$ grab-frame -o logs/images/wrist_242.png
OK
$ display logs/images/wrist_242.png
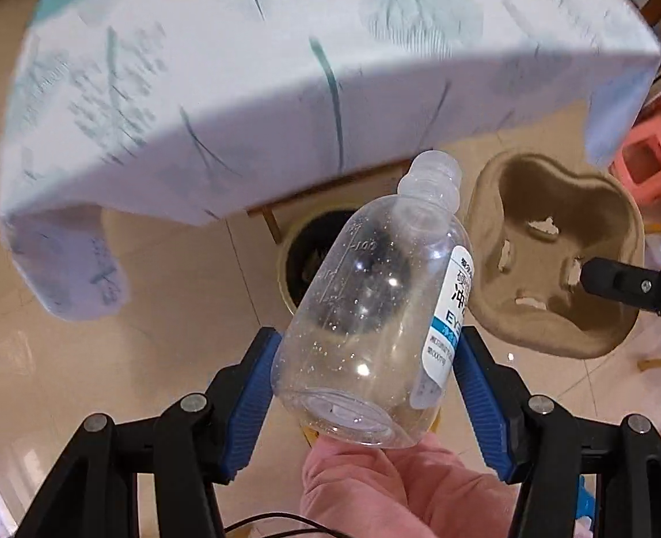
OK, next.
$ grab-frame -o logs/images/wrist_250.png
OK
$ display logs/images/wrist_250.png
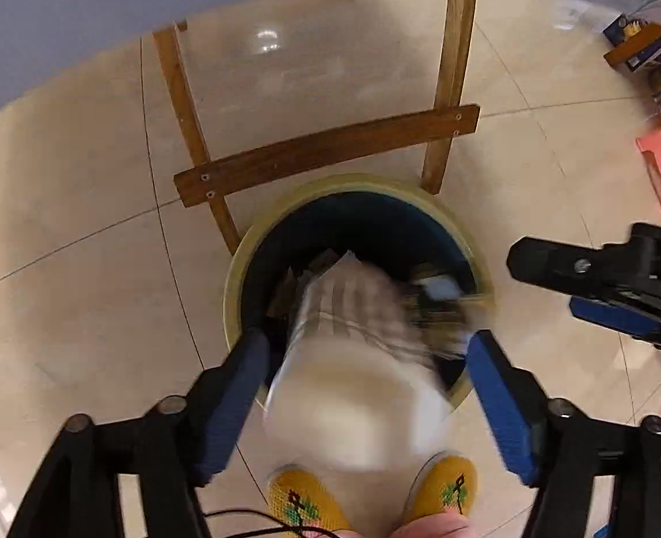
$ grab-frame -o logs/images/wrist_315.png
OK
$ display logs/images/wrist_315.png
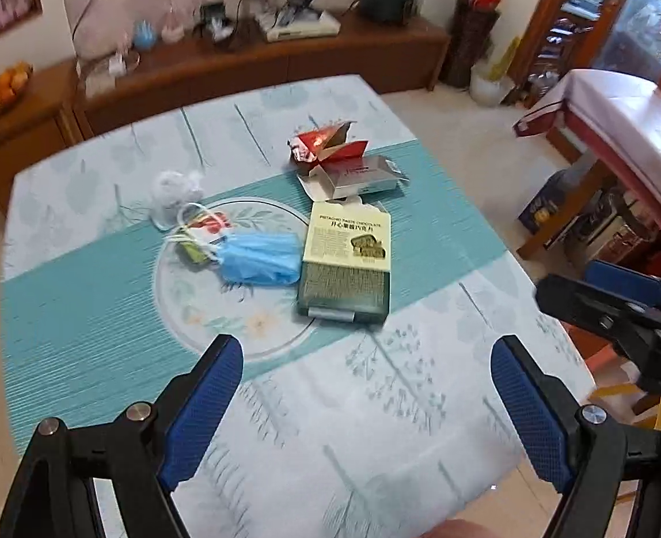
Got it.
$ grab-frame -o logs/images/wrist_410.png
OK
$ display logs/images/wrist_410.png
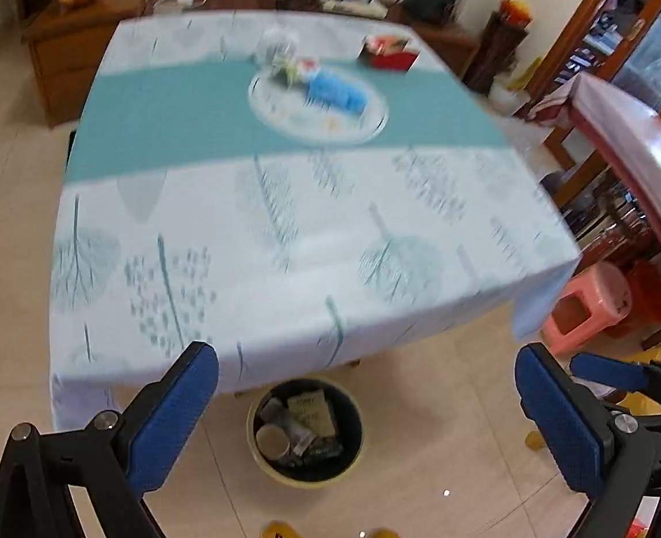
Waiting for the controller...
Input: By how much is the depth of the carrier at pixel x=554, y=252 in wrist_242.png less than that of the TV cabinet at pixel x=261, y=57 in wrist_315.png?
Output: 100.1 centimeters
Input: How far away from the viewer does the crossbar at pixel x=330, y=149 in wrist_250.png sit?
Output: 41.0 centimeters
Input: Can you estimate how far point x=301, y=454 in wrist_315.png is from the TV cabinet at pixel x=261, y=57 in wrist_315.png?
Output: 134.4 centimeters
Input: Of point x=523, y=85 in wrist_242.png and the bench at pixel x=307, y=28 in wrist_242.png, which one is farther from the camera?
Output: point x=523, y=85 in wrist_242.png
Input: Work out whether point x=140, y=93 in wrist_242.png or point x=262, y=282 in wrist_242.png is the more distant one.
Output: point x=262, y=282 in wrist_242.png
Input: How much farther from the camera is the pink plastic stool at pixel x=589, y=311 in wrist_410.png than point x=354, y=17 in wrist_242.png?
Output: 78.4 centimeters
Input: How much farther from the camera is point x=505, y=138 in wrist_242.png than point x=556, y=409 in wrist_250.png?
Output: 81.4 centimeters
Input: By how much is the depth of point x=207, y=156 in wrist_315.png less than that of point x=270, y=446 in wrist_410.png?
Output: 19.5 centimeters
